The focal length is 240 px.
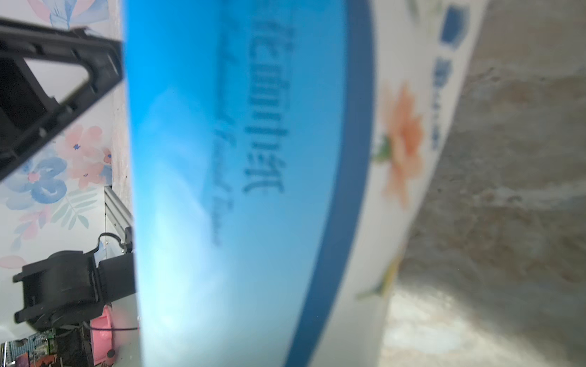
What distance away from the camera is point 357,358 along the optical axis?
8.2 cm

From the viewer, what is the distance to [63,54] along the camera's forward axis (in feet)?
0.324

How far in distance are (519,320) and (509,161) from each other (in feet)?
0.195

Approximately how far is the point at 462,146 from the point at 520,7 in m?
0.050

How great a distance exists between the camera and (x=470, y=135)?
0.112 meters

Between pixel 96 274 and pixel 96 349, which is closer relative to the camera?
pixel 96 274

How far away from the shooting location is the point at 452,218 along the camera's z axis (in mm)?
119

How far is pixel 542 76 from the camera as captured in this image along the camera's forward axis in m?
0.098

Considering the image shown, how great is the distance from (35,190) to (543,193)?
746 millimetres

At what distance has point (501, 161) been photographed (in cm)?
10.7

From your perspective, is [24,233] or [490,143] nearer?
[490,143]

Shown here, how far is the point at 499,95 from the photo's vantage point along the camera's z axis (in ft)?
0.344

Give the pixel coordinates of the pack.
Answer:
(234, 185)

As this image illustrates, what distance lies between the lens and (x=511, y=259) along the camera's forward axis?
0.356 feet

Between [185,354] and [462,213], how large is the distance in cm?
12.1

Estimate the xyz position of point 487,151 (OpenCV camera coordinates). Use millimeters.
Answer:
(80, -12, 109)

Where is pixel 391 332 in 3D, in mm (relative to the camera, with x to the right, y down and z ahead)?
(52, 76, 139)

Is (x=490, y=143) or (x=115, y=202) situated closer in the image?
(x=490, y=143)
